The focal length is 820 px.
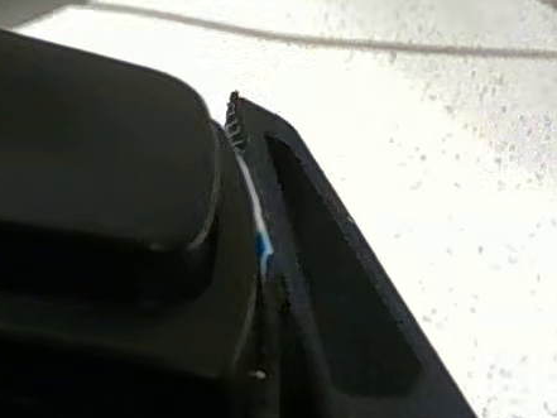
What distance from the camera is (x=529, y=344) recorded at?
13.11 inches

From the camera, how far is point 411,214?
37.0cm

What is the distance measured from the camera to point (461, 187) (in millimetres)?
390

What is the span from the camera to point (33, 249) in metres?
0.066

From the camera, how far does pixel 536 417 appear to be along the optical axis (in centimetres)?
30.9

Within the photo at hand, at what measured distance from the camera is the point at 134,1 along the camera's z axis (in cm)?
43.6

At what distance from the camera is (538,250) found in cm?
37.2

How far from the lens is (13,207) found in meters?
0.066

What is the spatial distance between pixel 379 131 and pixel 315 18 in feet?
0.310

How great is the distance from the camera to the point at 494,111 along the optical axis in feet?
1.440

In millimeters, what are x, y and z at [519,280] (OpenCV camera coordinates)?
(92, 28, 356)

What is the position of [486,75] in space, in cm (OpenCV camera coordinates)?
(10.5, -7.1, 46.1)

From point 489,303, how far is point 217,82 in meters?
0.157

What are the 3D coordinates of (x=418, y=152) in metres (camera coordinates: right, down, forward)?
(0.062, -0.027, 0.401)
